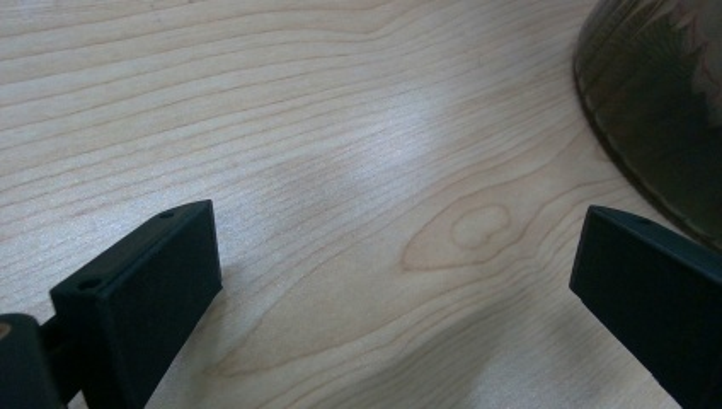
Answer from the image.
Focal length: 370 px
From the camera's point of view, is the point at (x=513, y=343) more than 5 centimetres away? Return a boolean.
true

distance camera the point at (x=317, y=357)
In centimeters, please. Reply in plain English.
9.6 centimetres.

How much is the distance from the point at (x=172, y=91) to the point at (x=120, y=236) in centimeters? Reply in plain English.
Best guess: 5.4 centimetres.

